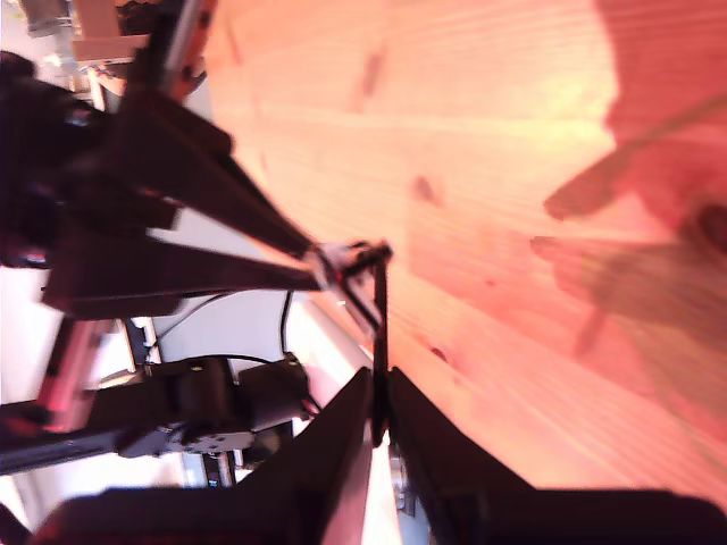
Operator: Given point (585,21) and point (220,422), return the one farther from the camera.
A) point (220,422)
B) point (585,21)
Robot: A
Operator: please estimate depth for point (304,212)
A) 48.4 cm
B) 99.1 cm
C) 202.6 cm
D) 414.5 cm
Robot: A
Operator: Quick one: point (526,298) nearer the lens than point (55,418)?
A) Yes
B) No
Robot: B
